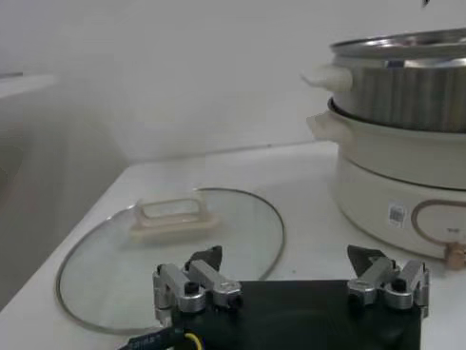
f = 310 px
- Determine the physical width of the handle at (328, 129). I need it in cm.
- 2.8 centimetres
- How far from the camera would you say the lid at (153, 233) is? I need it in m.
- 0.408 metres
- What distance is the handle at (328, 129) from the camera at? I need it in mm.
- 362 millimetres
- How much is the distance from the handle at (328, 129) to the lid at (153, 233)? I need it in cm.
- 25.9 centimetres
